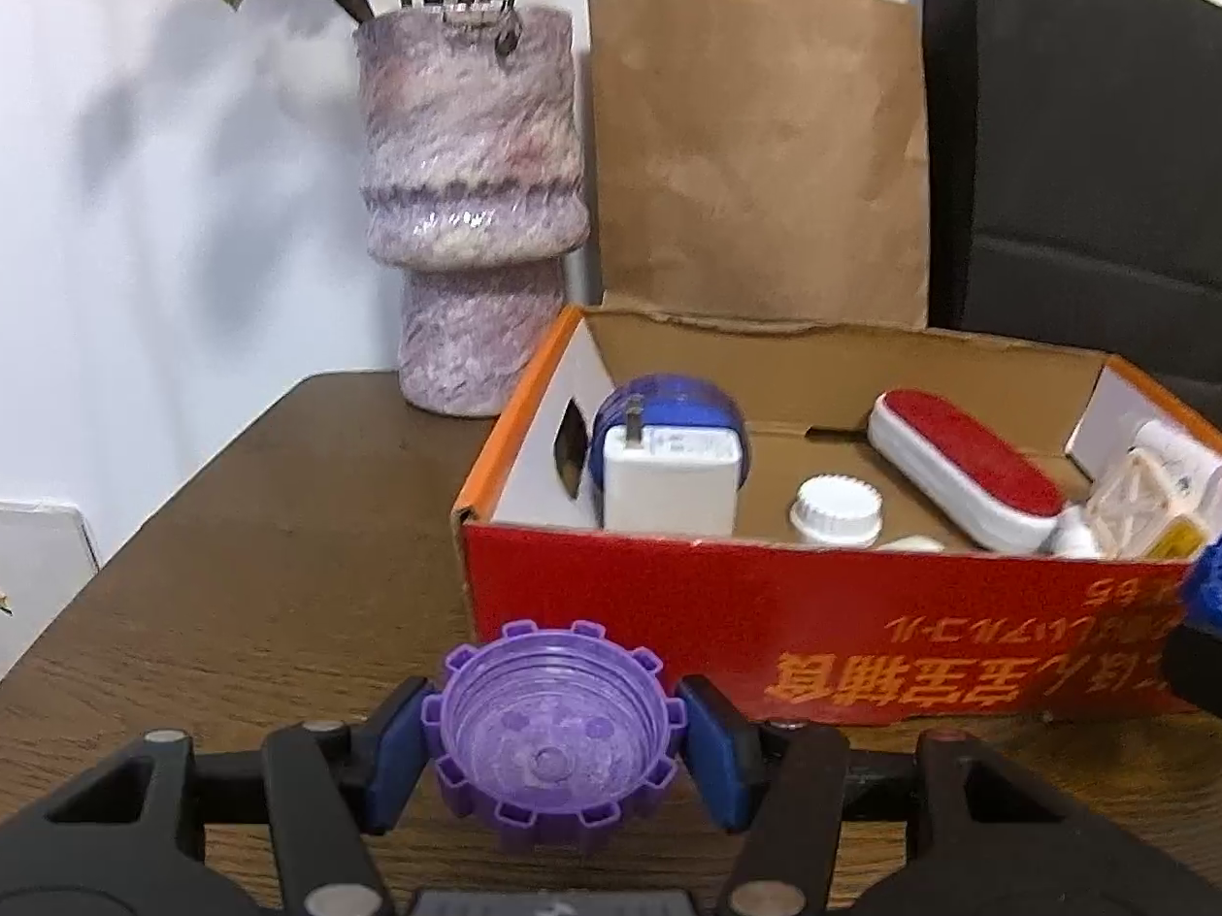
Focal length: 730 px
Between the purple cap at [553, 731] and the white ridged cap at [834, 507], the nearer to the camera turns out to be the purple cap.
The breadth of the purple cap at [553, 731] is about 5cm.
The scene depth at the vase is 34cm.
